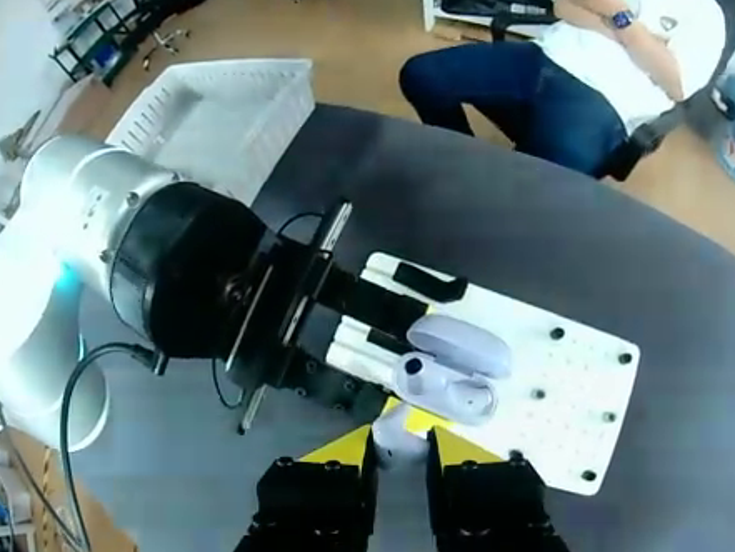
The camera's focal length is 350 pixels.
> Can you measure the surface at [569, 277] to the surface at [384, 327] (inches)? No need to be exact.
They're about 10 in apart.
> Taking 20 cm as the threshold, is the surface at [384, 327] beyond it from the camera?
no
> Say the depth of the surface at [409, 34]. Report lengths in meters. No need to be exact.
The surface at [409, 34] sits about 1.64 m away.
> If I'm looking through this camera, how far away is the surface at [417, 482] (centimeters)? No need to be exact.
I'd say 28 cm.
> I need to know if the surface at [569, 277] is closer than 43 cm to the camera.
yes
